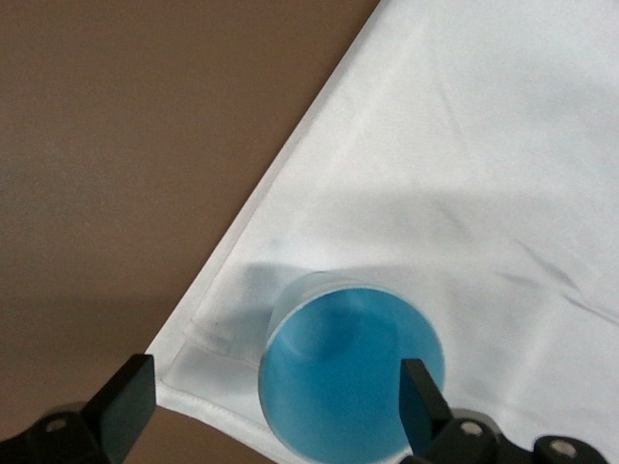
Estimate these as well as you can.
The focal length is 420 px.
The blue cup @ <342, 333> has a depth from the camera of 0.25 meters.
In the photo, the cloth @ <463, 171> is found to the right of the gripper.
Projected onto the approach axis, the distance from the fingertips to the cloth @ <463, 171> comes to 0.10 meters.
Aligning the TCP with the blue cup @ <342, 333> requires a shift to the right.
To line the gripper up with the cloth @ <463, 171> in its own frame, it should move 0.11 meters right and 0.08 meters up.
